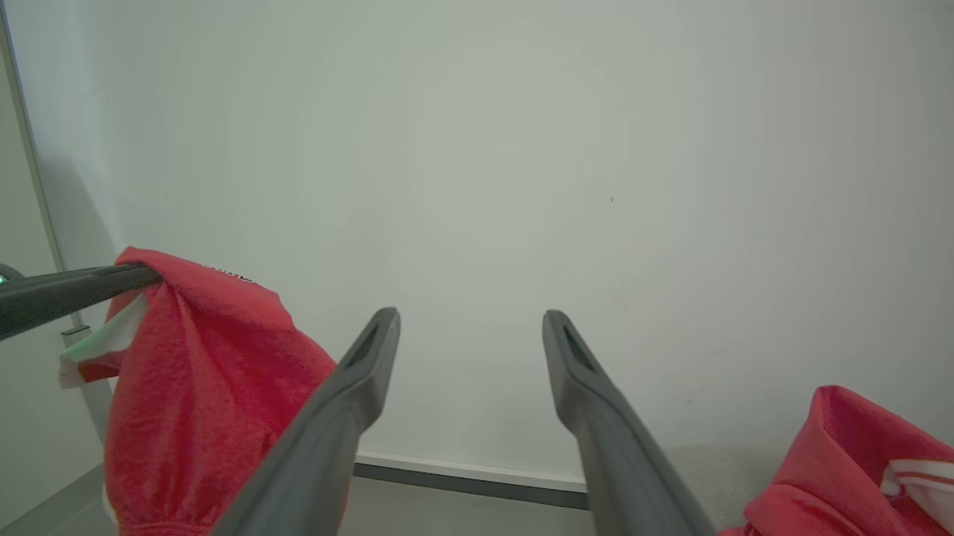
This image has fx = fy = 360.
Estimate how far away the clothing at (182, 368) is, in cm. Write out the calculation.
Physical size: about 13.6 cm
Edges: (105, 470), (250, 281)
Size in pixels = sqrt((250 - 105)^2 + (470 - 281)^2) = 238 px
Distance = focal length * physical size / size in pixels = 360 * 13.6 / 238 = 20.6 cm
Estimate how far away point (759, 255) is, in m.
0.526
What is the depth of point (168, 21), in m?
0.616
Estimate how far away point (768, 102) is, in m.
0.469
